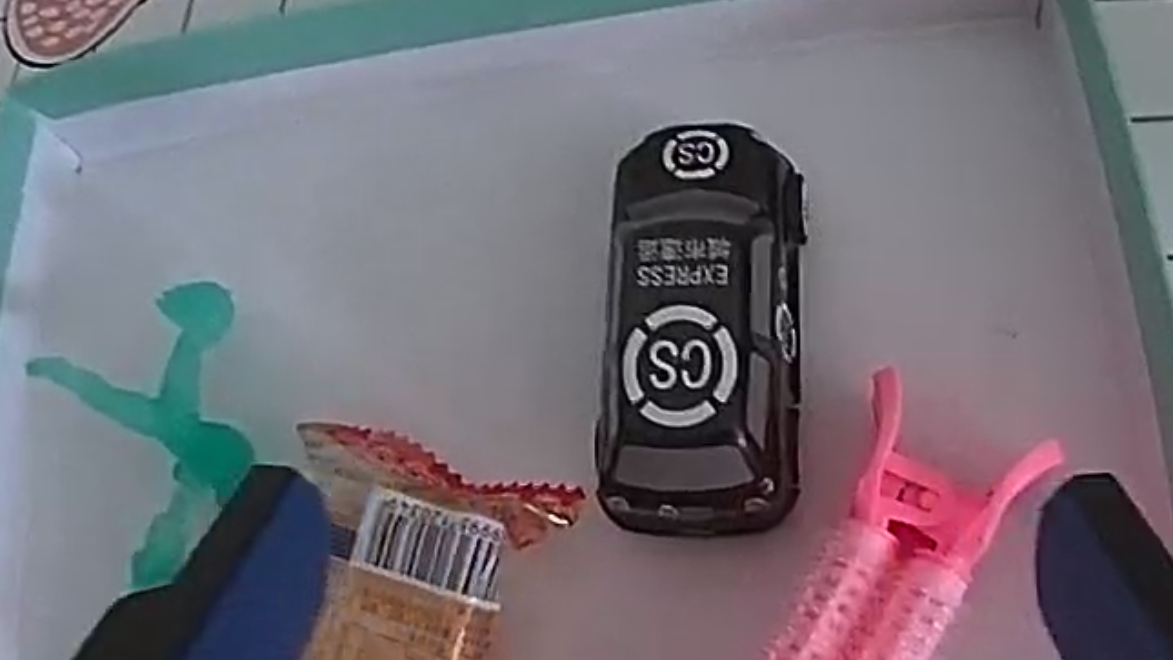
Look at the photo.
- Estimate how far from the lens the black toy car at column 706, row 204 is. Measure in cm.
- 18.4cm
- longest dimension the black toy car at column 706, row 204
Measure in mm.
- 69mm
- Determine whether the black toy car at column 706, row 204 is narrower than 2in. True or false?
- true
